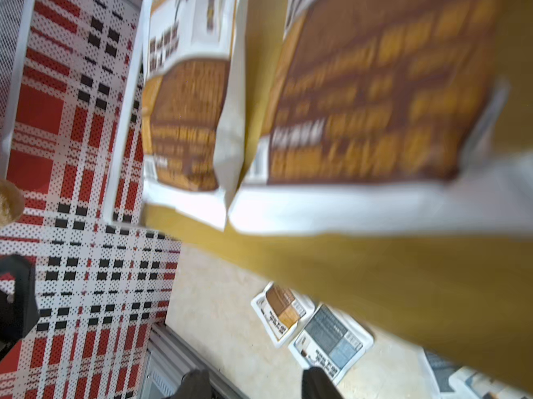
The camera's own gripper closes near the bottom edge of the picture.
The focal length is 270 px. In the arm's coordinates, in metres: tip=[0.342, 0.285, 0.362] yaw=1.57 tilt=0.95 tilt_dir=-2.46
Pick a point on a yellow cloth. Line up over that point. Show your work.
Yellow cloth: pixel (525, 309)
Going straight down, the gripper lands at: (275, 382)
Gap right in the picture ≈ 0.073 m
Gap up in the picture ≈ 0.027 m
Picture right, in the arm's axes = (cos(yaw), sin(yaw)) = (cos(1.57), sin(1.57)) = (0.001, 1.000)
Picture up, in the arm's axes = (-sin(yaw), cos(yaw)) = (-1.000, 0.001)
Move = gap right × picture right + gap up × picture up = 0.073 × (0.001, 1.000) + 0.027 × (-1.000, 0.001) = (-0.027, 0.073) m
New position = tip + move = (0.342, 0.285) + (-0.027, 0.073) = (0.315, 0.358) m
Distance to move = √((-0.027)² + 0.073²) = 0.078 m
Already lined up (within 0.02 m)? 0.078 ≥ 0.02, so no
